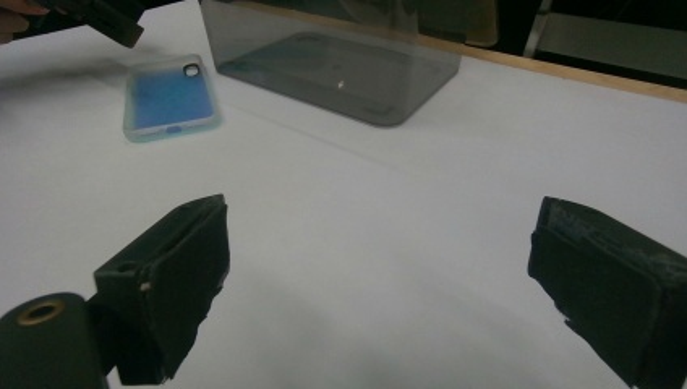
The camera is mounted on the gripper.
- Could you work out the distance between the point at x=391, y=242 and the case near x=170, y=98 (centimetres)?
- My estimate is 26 centimetres.
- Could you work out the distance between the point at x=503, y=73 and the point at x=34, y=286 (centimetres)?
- My estimate is 43 centimetres.
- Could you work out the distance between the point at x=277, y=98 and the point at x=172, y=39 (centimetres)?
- My estimate is 23 centimetres.
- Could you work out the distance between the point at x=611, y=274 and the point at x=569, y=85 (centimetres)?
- My estimate is 37 centimetres.
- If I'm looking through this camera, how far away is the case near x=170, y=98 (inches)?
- 13 inches or so.
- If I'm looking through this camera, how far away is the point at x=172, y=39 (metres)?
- Looks like 0.45 metres.
